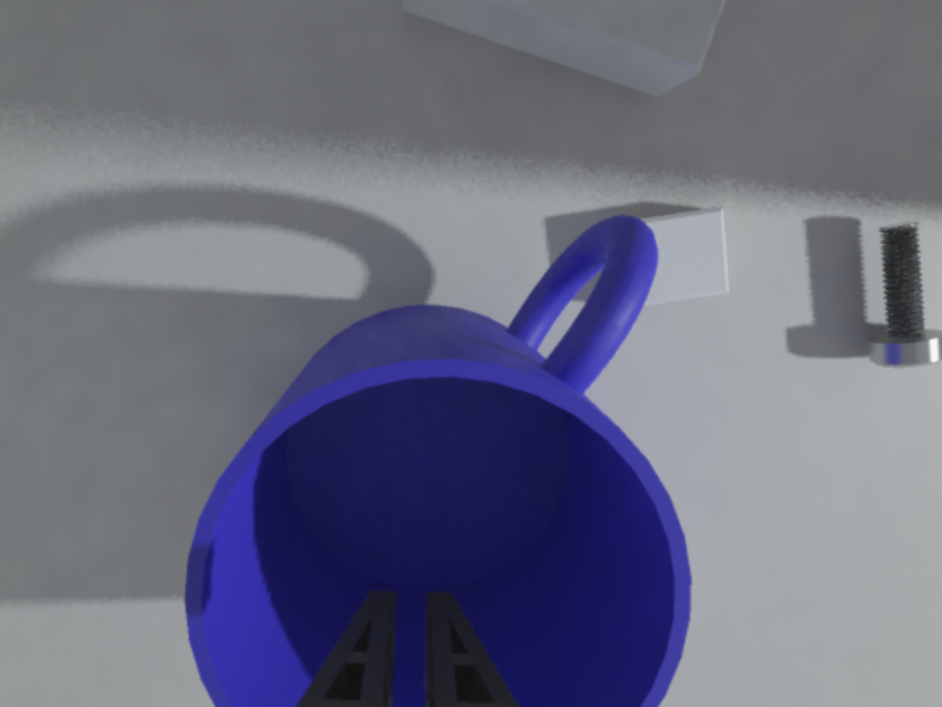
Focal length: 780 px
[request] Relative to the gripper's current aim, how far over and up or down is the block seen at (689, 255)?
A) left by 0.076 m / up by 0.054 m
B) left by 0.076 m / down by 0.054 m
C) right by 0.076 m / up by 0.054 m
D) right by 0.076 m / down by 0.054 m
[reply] C) right by 0.076 m / up by 0.054 m
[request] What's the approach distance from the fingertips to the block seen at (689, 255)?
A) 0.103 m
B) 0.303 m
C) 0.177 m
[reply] A) 0.103 m
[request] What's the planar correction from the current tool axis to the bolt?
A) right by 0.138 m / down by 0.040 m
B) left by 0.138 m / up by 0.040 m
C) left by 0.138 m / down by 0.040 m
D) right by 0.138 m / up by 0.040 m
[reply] D) right by 0.138 m / up by 0.040 m
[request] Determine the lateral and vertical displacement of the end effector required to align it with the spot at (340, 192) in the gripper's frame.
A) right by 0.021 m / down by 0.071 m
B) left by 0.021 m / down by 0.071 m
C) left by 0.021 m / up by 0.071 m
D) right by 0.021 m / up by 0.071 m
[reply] C) left by 0.021 m / up by 0.071 m
